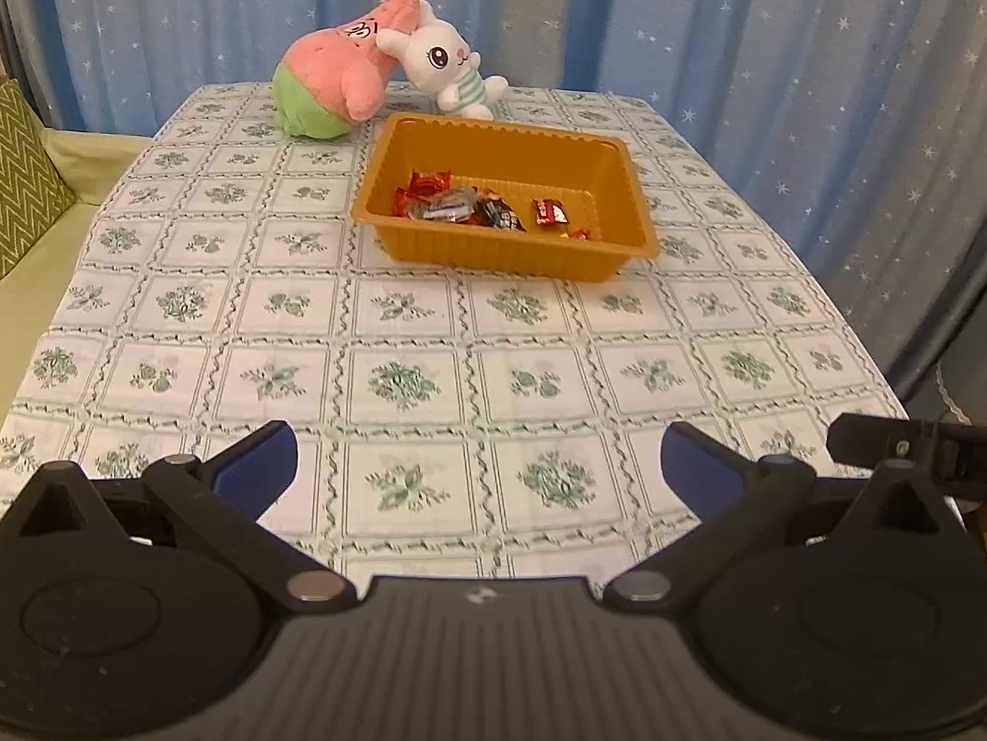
Which direction, right or left, gets the orange plastic tray at <616, 170> over to the white bunny plush? Answer: left
Is the orange plastic tray at <616, 170> narrow enough for a 20 inches grip? (yes/no) Answer: yes
